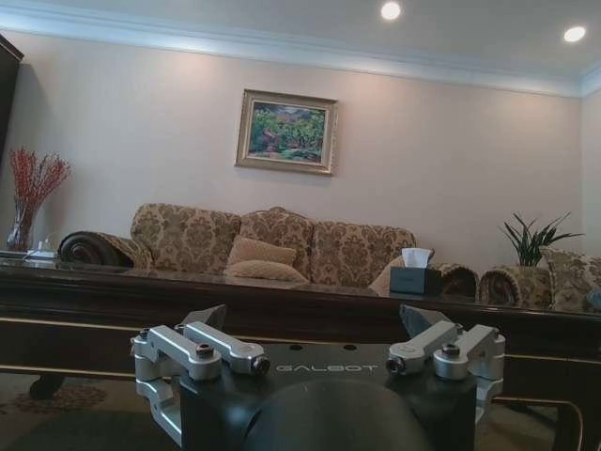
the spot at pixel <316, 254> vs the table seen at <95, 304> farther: spot at pixel <316, 254>
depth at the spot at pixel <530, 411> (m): 1.6
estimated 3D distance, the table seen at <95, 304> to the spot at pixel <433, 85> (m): 3.3
